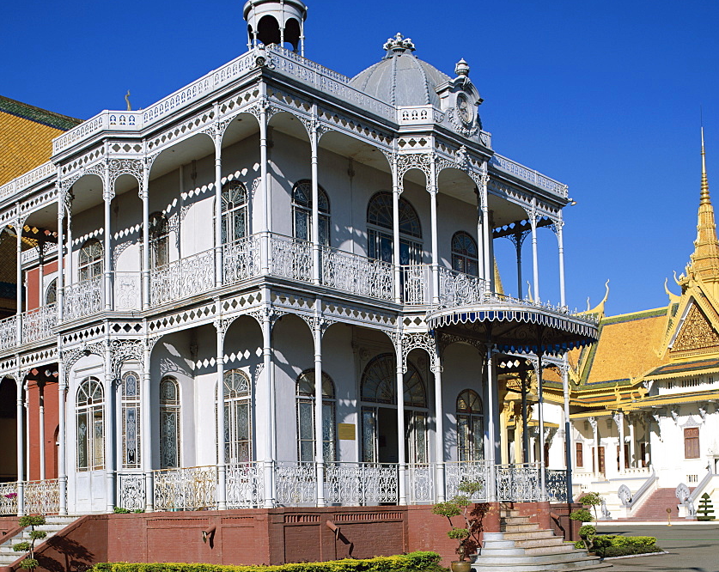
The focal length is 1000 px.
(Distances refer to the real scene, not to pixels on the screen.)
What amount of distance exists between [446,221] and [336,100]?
20.8 feet

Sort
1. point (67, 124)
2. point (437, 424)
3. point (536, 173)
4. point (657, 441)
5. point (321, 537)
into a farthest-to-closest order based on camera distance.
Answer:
point (657, 441) > point (67, 124) > point (536, 173) > point (437, 424) > point (321, 537)

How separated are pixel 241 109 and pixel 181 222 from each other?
15.5 feet

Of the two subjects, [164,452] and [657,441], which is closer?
[164,452]

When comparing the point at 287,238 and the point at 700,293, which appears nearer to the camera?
the point at 287,238

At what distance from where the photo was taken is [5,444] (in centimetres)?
3220

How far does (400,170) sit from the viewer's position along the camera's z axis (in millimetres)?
22931

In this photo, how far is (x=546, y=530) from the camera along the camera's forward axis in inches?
871

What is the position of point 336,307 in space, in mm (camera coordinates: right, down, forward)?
(-485, 440, 20838)

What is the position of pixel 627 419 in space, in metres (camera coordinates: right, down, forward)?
(15.38, 7.67, 57.40)

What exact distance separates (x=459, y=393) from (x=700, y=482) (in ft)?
89.0

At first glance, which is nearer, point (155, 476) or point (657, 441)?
point (155, 476)

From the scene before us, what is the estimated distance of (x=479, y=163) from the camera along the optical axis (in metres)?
24.4

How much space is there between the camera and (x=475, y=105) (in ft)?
85.0

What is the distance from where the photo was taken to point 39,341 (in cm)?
2458

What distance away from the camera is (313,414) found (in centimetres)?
2168

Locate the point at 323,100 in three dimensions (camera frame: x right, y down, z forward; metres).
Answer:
(-0.76, -3.93, 21.05)

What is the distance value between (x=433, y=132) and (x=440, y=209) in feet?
12.2

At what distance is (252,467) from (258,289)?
11.4 feet

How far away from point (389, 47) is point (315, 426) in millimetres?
11820

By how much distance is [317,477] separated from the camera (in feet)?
63.7

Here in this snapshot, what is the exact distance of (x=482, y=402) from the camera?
26.6 meters

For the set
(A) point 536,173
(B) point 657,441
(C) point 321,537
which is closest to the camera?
(C) point 321,537
